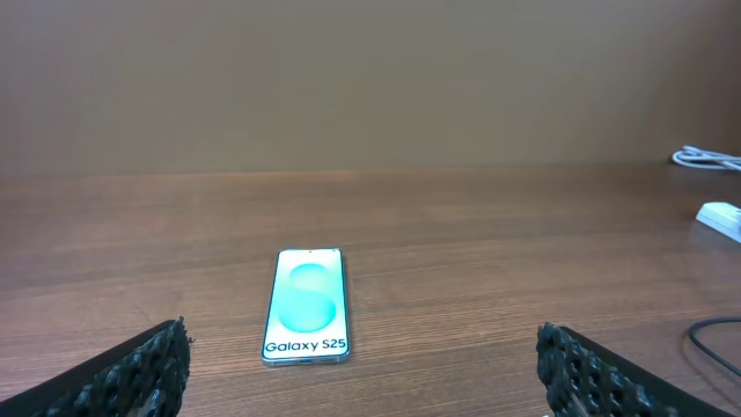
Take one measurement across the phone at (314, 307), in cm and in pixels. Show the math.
Physical size ≈ 6.9 cm
Edges: (269, 307), (346, 307)
Size in the image = 346 - 269 = 77 px
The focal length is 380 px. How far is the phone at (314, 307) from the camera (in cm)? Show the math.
Depth = focal length × physical size / size in the image = 380 × 6.9 / 77 = 34.1 cm
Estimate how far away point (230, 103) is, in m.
0.55
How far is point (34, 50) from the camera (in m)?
0.47
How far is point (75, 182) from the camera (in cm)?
53.2
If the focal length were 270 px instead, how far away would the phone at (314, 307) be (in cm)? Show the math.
Depth = focal length × physical size / size in the image = 270 × 6.9 / 77 = 24.2 cm
